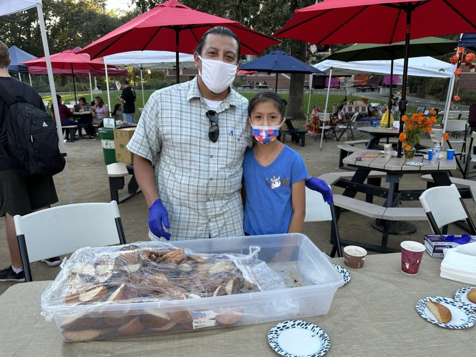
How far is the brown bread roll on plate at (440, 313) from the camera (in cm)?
121.8
